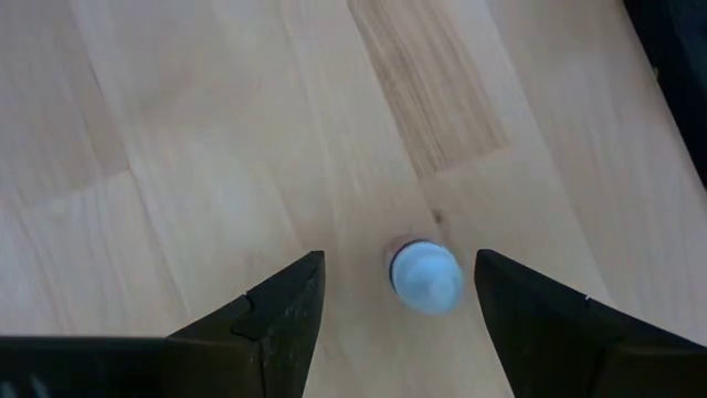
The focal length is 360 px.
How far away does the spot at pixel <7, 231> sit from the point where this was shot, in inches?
About 5.0 in.
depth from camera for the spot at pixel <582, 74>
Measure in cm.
About 12.9 cm.
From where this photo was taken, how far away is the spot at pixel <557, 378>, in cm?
About 6.7 cm.
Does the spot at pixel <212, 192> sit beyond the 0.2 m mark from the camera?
Nope.
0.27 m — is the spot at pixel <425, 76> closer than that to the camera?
Yep.
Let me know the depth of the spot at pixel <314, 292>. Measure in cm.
About 9.0 cm.
